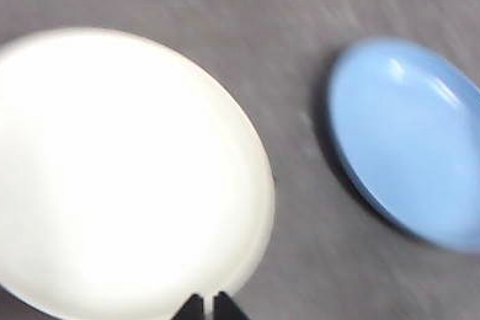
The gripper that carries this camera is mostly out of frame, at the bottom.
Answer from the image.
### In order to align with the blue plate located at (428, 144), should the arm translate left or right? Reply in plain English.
For the blue plate located at (428, 144), it's right.

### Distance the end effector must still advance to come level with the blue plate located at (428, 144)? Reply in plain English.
37.1 cm ahead.

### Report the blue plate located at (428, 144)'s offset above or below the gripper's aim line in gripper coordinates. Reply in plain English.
It's 7.8 cm down in the gripper's frame.

